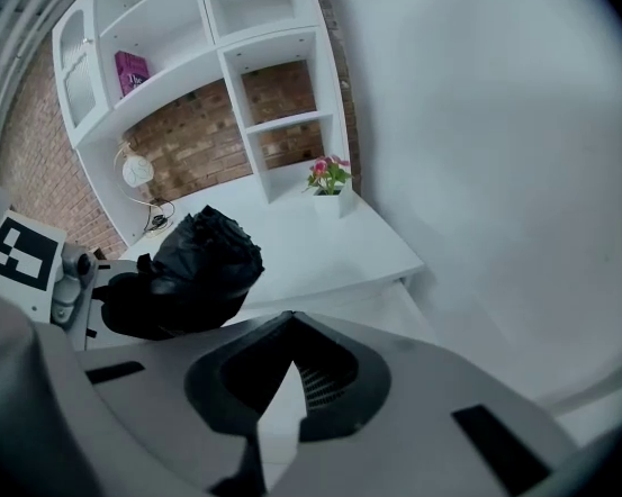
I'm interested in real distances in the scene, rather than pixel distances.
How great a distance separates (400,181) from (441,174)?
191 mm

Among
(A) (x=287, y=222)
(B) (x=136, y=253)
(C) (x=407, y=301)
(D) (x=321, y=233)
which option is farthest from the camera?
(B) (x=136, y=253)

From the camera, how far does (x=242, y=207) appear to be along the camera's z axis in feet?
1.929

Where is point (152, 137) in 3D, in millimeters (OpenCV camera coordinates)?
(-790, -542, 530)

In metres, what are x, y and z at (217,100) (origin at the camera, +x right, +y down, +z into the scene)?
(-0.404, -0.651, 0.519)

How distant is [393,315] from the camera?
341 mm

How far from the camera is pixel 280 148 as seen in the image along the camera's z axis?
2.359 feet

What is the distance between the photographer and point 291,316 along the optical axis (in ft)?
0.353

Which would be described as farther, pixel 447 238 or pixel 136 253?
pixel 136 253

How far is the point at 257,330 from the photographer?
8.1 cm

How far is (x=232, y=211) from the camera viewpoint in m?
0.578

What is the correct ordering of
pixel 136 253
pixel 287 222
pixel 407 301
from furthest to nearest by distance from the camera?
pixel 136 253 → pixel 287 222 → pixel 407 301

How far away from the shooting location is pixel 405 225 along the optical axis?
603 mm

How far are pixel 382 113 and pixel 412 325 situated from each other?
25.57 inches

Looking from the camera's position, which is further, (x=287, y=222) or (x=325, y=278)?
(x=287, y=222)

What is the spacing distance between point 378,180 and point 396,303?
1.867ft

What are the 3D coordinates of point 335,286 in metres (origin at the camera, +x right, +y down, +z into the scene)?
(0.040, 0.061, 0.274)

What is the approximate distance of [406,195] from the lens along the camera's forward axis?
1.775ft

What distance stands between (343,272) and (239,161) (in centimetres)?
75.1

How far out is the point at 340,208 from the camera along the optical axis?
0.404 meters

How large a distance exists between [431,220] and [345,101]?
65.1cm

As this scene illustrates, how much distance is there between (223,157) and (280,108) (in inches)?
14.30
